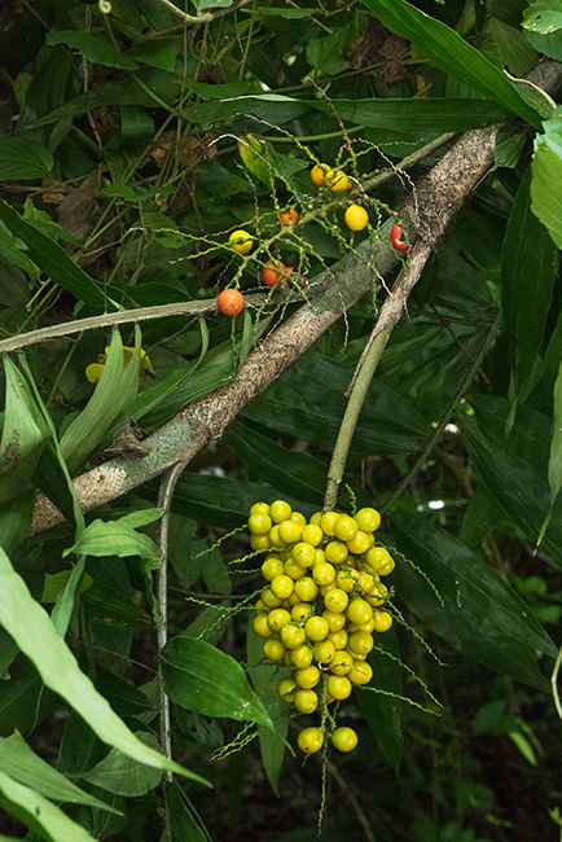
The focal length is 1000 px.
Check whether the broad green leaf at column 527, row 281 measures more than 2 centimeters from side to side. yes
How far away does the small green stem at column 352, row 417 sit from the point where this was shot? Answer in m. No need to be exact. 0.62 meters
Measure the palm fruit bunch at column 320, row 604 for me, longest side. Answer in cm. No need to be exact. 14 centimeters
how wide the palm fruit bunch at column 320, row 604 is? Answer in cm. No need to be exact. 8 centimeters
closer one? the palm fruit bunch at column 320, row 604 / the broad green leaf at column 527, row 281 the palm fruit bunch
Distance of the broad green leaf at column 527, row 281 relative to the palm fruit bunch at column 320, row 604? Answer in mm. 270 millimeters
